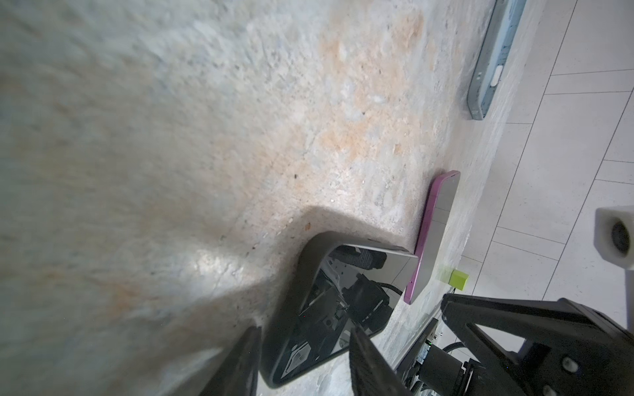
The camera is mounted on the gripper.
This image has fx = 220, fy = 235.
end effector lateral offset to the black phone case at <305, 274> ... 0.1 centimeters to the right.
Up/down (gripper camera) from the tool axis to the black phone case at <305, 274> ... Up.
the black phone case at <305, 274> approach depth from fingertips ... 1.6 centimeters.
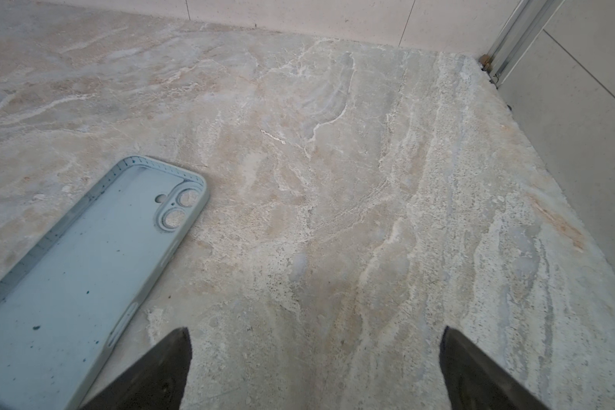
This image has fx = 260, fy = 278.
end effector lateral offset to the pale blue case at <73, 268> ... 14.5 centimeters to the left.
the pale blue case approach depth from fingertips ... 6.5 centimeters.
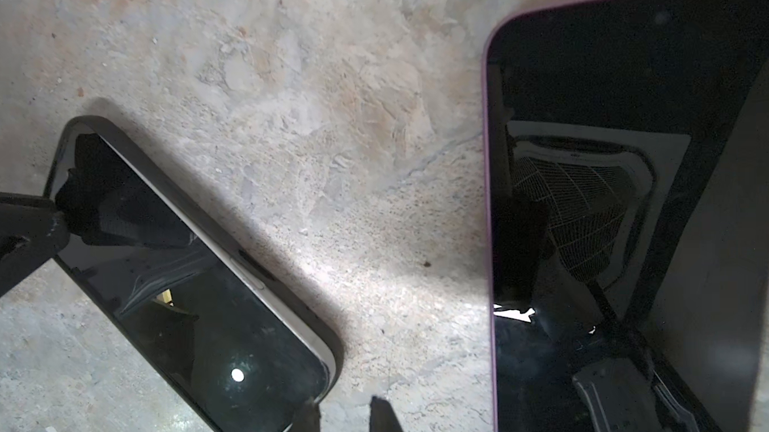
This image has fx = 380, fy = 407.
end effector lateral offset to the black phone at <190, 289> ... 6.0 centimeters to the left.
the black phone at <190, 289> approach depth from fingertips ... 6.8 centimeters.
